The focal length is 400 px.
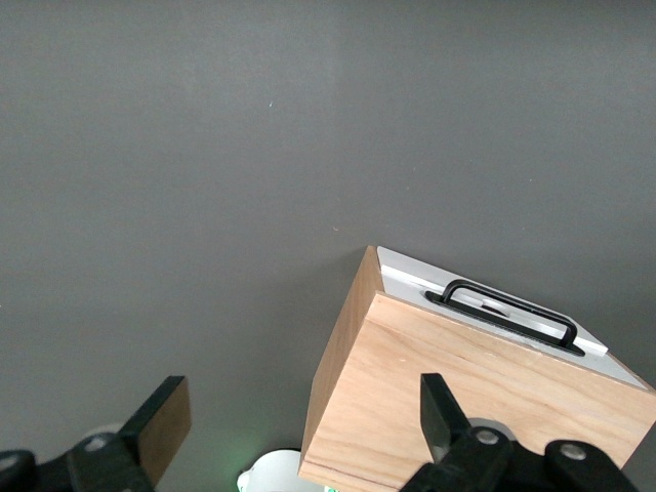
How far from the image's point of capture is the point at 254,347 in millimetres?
669

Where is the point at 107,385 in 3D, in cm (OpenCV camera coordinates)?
(-40.0, 24.2, 70.4)

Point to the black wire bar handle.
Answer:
[507, 310]

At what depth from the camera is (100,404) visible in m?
0.71

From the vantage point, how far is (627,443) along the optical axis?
1.429 ft

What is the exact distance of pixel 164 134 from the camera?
588 mm

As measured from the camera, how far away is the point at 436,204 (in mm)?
595

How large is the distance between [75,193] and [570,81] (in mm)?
748

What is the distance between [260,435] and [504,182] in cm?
59.1

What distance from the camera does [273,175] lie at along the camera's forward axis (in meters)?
0.59

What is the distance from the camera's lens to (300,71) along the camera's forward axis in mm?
556

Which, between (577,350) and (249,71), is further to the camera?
(249,71)

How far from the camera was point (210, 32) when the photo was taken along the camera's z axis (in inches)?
21.62

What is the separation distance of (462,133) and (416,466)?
1.450 ft

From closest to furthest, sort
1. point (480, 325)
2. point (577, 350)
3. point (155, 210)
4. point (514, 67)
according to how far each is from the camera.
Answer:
point (480, 325) < point (577, 350) < point (514, 67) < point (155, 210)

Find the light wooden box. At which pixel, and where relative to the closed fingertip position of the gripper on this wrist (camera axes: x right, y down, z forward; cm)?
(482,400), offset (17.6, 10.2, 26.9)

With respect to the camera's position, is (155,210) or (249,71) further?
(155,210)

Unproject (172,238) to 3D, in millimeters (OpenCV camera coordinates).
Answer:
(-251, -19, 628)

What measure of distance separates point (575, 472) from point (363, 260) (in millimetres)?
524
